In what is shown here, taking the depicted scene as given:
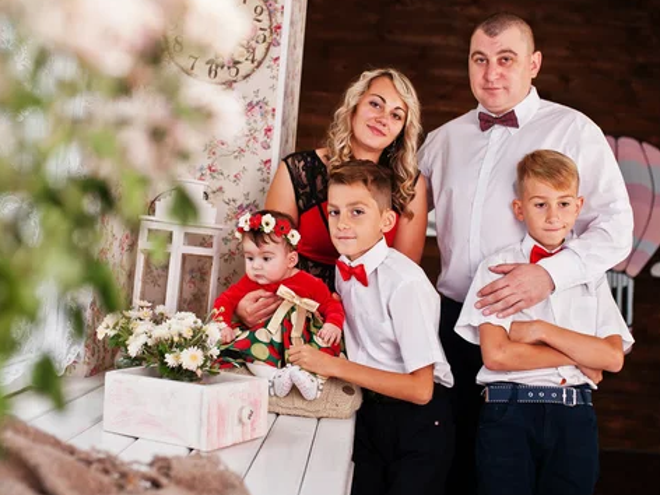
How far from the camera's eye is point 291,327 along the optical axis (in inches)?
77.5

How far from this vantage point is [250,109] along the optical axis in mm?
2491

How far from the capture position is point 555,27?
18.5 ft

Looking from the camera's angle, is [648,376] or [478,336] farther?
[648,376]

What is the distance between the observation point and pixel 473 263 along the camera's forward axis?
2280 mm

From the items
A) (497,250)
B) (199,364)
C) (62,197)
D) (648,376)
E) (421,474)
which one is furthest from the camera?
(648,376)

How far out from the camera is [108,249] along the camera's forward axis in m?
2.10

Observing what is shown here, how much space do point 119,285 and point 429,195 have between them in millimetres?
1046

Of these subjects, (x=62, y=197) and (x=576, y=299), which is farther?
(x=576, y=299)

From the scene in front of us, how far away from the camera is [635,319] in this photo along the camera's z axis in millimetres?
5523

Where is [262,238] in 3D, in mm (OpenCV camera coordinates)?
(-185, -25, 2085)

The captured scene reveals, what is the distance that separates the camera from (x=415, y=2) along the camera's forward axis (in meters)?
5.69

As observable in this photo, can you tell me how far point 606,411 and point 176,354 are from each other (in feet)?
15.4

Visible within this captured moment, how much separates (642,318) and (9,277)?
571 centimetres

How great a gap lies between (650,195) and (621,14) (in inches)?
54.4

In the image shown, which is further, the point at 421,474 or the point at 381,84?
the point at 381,84

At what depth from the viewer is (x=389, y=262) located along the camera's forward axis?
205 cm

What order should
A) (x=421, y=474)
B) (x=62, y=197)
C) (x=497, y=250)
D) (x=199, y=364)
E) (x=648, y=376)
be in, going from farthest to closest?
(x=648, y=376) > (x=497, y=250) > (x=421, y=474) > (x=199, y=364) > (x=62, y=197)

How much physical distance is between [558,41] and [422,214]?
12.6 feet

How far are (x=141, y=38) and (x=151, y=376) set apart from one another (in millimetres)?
1270

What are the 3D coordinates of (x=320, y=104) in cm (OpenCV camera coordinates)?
(-7, -106, 564)

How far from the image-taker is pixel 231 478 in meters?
0.98

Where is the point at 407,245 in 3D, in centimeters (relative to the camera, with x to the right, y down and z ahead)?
(24, -1, 230)
